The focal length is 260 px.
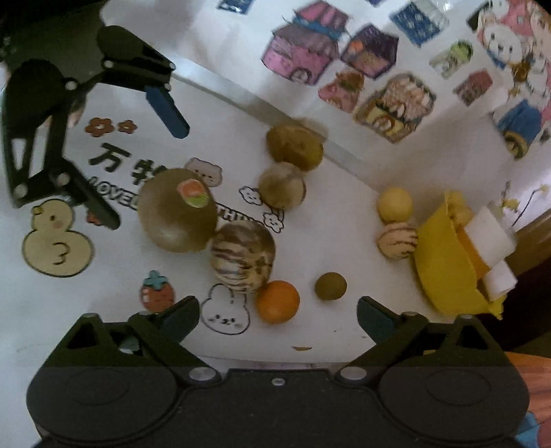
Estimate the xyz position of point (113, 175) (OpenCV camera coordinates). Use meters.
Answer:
(-0.144, -0.055, 0.187)

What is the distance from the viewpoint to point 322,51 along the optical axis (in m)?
0.236

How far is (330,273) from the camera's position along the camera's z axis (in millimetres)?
238

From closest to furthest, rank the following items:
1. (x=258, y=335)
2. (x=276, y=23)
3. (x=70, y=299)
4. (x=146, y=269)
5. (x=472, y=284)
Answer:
(x=70, y=299), (x=146, y=269), (x=258, y=335), (x=276, y=23), (x=472, y=284)

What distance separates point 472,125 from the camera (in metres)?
0.264

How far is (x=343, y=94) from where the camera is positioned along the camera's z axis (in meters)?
0.274

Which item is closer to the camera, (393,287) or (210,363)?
(210,363)

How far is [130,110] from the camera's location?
0.224m

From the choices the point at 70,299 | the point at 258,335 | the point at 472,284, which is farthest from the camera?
the point at 472,284

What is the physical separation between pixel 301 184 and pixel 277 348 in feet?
0.499

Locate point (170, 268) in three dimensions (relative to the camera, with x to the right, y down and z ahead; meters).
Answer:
(-0.081, 0.023, 0.182)

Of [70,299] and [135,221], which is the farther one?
[135,221]

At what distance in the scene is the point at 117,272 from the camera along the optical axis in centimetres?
15.8

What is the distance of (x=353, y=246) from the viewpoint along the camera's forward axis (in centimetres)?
30.3

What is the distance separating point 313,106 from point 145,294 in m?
0.281

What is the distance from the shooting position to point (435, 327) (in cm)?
7.6

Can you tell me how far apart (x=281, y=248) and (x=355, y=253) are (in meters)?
0.105

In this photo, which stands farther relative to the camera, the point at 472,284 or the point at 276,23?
the point at 472,284

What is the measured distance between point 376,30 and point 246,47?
0.153 m

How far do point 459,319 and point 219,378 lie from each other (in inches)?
3.45

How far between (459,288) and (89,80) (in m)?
0.432

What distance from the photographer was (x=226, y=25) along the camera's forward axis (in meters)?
0.220

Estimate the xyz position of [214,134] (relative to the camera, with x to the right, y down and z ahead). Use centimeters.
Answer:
(-7.4, -11.9, 27.2)
